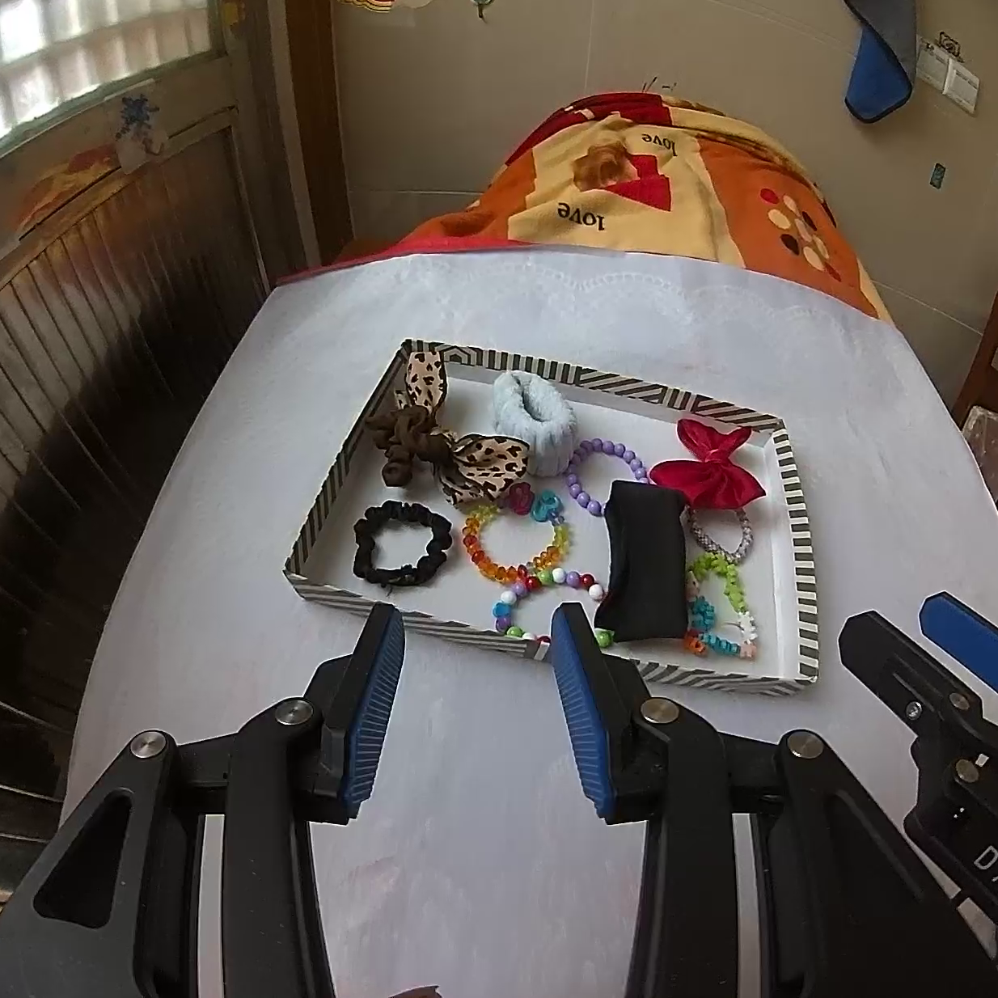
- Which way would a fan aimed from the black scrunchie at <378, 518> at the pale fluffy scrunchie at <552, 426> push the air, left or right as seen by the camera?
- right
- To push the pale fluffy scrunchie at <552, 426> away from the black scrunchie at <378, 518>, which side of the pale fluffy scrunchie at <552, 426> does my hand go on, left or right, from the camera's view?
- left
